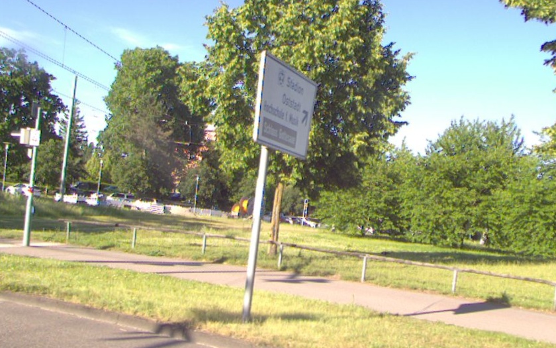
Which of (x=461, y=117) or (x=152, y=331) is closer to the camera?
(x=152, y=331)

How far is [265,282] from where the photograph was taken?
14.1m

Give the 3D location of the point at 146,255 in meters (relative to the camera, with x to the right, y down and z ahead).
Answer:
(-3.64, 2.21, 18.31)

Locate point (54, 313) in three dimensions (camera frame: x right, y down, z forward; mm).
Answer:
(-2879, 1744, 8473)

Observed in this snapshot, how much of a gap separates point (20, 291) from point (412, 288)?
9329 mm

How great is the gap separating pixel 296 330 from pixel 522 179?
36.1 metres

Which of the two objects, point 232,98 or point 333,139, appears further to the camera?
point 333,139

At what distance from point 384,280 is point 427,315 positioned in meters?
4.15

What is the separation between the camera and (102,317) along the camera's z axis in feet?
27.2

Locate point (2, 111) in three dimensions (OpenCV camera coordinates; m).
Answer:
(-30.78, -6.54, 76.11)

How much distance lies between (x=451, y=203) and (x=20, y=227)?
3117cm

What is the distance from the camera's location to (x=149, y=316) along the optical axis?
327 inches

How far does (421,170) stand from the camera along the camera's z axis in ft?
152

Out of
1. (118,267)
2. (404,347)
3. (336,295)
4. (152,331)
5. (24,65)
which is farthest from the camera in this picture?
(24,65)

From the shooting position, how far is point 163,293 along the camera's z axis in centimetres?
1006

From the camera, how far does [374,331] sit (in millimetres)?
9419

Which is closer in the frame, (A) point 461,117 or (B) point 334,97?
(B) point 334,97

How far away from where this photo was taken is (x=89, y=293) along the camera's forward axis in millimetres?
9421

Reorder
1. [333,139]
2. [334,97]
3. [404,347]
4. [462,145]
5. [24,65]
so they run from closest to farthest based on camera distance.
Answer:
[404,347], [334,97], [333,139], [462,145], [24,65]

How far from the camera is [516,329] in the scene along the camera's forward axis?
1121 cm

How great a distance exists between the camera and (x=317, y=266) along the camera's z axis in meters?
18.0

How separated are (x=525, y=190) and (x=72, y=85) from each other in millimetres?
33516

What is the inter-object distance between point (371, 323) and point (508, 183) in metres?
32.8
